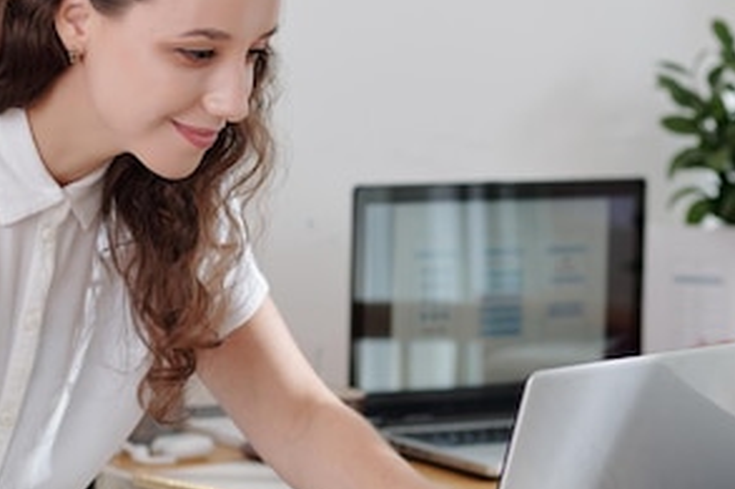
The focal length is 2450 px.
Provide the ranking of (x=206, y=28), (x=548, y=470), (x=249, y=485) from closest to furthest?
(x=548, y=470) < (x=206, y=28) < (x=249, y=485)

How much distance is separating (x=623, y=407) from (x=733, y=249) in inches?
75.8

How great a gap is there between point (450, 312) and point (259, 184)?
3.92 feet

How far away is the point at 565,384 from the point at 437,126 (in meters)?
1.99

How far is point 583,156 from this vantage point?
3.62 meters

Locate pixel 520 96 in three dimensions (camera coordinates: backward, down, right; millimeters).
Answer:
(-3553, -214, 221)

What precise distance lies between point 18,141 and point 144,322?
190mm

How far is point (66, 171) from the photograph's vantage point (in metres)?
2.00

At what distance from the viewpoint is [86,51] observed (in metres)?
1.92

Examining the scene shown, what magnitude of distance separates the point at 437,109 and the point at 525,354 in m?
0.40

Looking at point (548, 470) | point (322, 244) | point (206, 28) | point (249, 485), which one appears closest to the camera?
point (548, 470)

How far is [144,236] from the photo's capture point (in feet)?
6.70

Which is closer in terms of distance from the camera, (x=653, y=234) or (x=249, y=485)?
(x=249, y=485)

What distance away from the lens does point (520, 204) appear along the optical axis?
3309 millimetres

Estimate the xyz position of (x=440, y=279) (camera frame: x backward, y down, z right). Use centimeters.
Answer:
(-321, 5, 9)

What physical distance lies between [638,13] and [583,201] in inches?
15.7

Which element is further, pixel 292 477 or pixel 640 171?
pixel 640 171

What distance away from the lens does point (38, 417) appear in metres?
2.09

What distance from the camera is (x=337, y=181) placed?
340 centimetres

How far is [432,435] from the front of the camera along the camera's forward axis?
121 inches

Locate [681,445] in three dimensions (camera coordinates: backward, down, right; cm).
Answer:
(-166, 13, 21)

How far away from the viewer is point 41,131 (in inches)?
77.8

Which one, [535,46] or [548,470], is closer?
[548,470]
